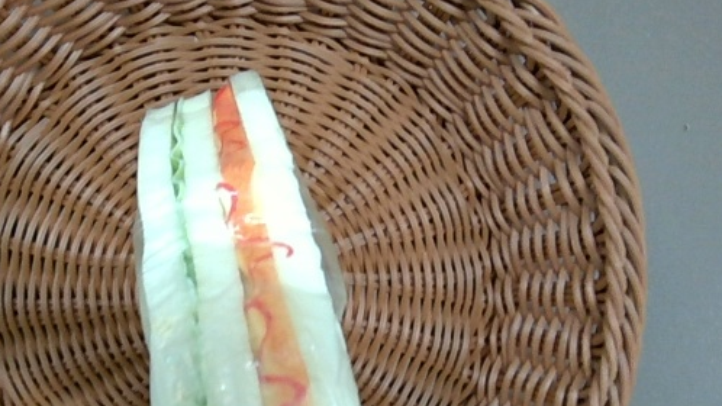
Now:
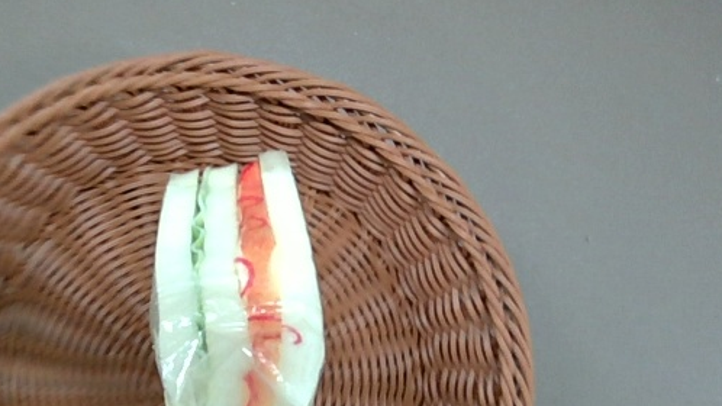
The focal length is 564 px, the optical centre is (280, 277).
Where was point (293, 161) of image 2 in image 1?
[343, 22]
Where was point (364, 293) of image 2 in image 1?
[420, 186]
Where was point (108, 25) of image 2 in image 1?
out of view
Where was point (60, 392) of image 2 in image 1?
[60, 303]
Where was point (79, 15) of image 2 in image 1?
out of view
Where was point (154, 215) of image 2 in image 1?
[173, 85]
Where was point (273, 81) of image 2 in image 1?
out of view
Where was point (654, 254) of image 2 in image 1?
out of view
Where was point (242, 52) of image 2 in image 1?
out of view
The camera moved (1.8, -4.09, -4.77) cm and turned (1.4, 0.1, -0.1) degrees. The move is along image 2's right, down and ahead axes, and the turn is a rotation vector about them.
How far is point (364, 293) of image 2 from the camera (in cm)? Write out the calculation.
In image 1: (420, 186)
Lens distortion: small
Corrected for the turn = (420, 186) rotated by (-1.4, -0.1, 0.1) degrees = (419, 200)
Parallax in y = 200 - 293 = -93 px
Pixels from centre = 200 - 277 = -77 px
Depth = (focal length * move down - pixels from centre * move ahead) / parallax = (564 * (-4.09) - (-77) * (-4.77)) / (-93) = (-2306.76 - 367.29) / (-93) = -2674.05 / (-93) = 28.8 cm
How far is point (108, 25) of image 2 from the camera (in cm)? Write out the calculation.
In image 1: out of view, so can't triangulate
Estimated depth: about 28.7 cm
